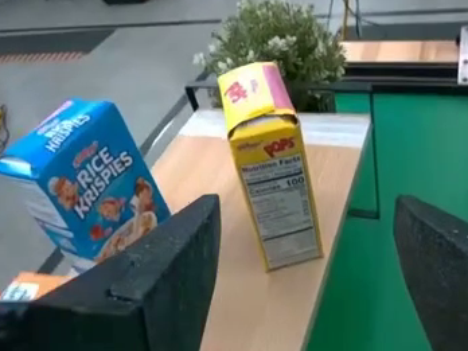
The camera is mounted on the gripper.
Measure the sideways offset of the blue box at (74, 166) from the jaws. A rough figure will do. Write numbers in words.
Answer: left thirteen centimetres
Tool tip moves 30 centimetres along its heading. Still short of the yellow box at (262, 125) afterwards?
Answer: no
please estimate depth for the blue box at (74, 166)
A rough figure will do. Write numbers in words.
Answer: twenty-seven centimetres
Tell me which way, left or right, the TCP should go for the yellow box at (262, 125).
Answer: left
